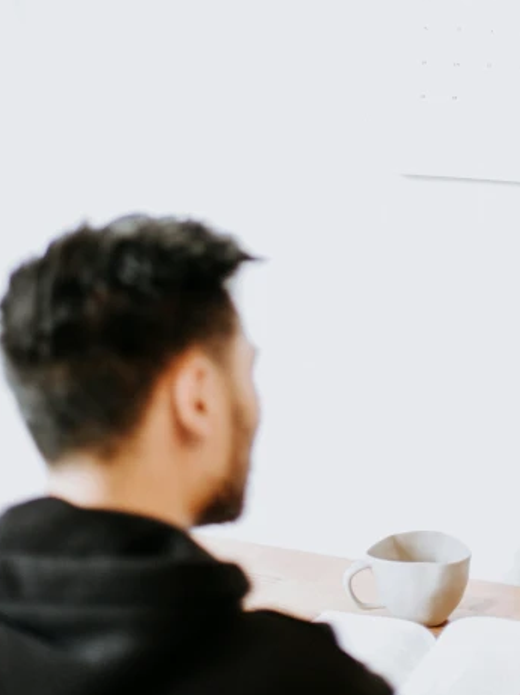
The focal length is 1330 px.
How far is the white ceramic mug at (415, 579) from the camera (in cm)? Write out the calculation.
Opposite edges: (345, 578), (469, 577)
Real size ≈ 13.5 cm
Size in the image = sqrt((469 - 345)^2 + (578 - 577)^2) = 124 px
Depth = focal length * real size / size in the image = 1330 * 13.5 / 124 = 144.8 cm
